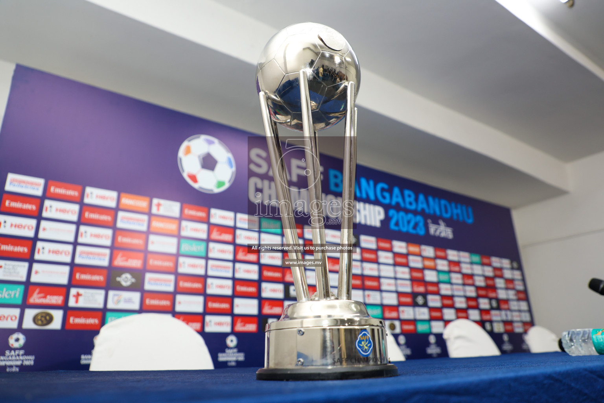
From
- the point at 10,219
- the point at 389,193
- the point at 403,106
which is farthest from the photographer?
the point at 389,193

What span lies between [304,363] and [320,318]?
0.06m

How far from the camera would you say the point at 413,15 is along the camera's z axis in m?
2.12

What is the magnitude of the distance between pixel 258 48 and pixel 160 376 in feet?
6.05

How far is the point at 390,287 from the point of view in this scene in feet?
9.53

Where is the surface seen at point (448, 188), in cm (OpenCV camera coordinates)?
(142, -13, 371)

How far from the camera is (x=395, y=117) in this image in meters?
2.54

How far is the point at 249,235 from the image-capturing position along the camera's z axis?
7.82 feet

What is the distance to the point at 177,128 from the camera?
92.2 inches

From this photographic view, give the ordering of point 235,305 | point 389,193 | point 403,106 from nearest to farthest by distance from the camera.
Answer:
point 235,305 → point 403,106 → point 389,193

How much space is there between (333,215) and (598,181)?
2.72 meters

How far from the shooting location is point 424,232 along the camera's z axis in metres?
3.31

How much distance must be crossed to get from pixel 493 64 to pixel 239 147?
1739 mm

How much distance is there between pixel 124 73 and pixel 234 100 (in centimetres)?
61

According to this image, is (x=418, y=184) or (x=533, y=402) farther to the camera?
(x=418, y=184)

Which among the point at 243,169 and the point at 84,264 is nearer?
the point at 84,264

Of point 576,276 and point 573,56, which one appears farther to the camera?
point 576,276

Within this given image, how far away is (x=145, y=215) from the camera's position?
2057 millimetres

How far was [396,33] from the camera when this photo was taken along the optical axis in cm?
224

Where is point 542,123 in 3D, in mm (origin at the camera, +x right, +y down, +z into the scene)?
(1989, -647, 3178)

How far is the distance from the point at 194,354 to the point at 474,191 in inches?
130

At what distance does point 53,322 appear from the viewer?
1.69 meters

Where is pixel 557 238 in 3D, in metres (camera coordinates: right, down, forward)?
(2.57, 0.37, 3.86)
